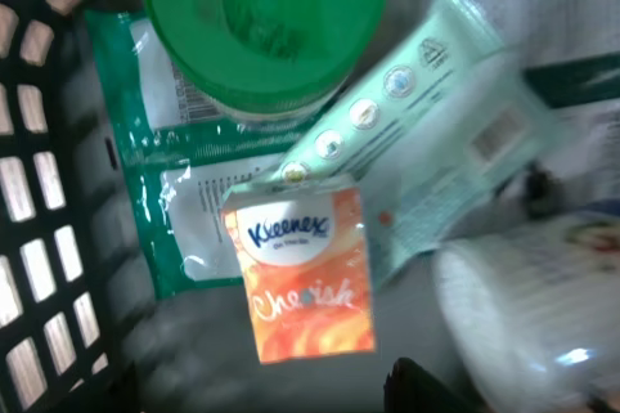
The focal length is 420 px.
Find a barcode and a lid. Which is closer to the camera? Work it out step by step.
Barcode: pixel (498, 137), depth ≈ 17.8 cm
Lid: pixel (266, 52), depth ≈ 10.9 cm
Depths: 10.9 < 17.8
Closer to the camera: lid
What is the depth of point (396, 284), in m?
0.22
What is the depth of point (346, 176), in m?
0.18
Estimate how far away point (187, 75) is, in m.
0.12
